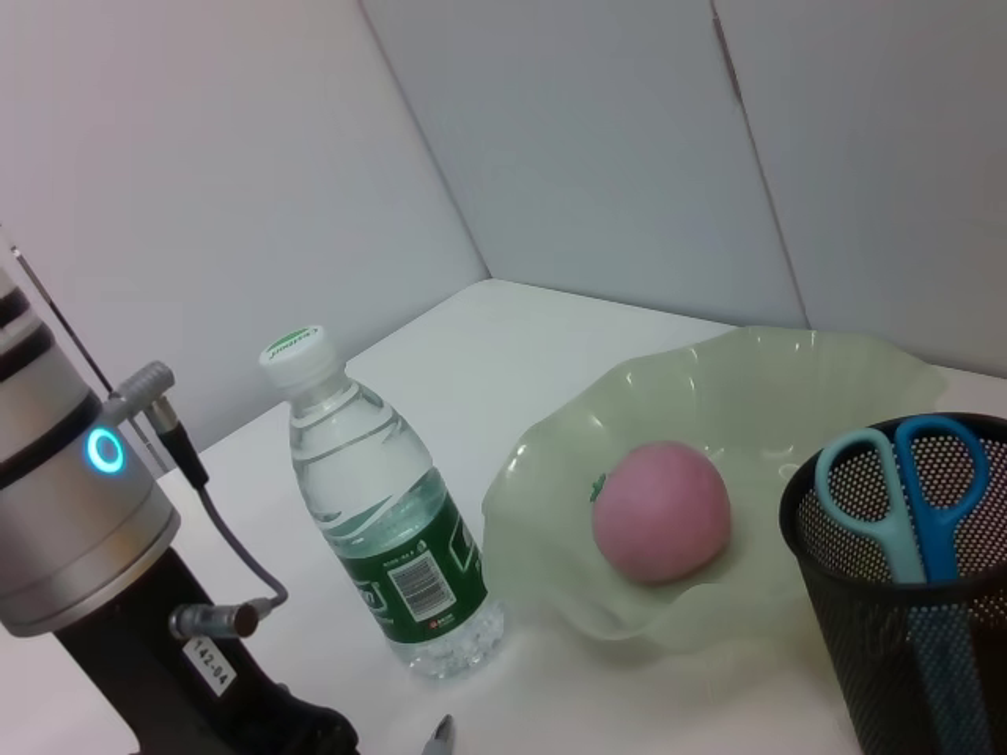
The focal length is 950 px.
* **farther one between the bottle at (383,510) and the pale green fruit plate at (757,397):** pale green fruit plate
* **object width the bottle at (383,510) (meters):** 0.06
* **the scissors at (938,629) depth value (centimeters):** 26
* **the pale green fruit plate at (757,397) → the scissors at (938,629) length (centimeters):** 25
